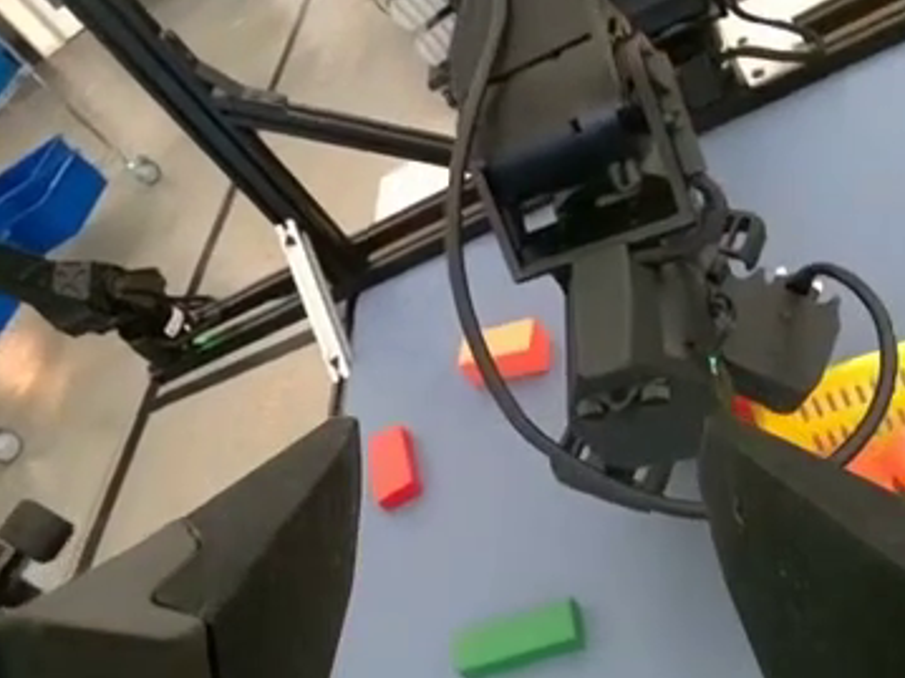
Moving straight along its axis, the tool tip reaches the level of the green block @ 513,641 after 260 mm.
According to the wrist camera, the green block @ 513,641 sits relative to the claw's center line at 273 mm down.
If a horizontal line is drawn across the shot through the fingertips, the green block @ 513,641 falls below it.
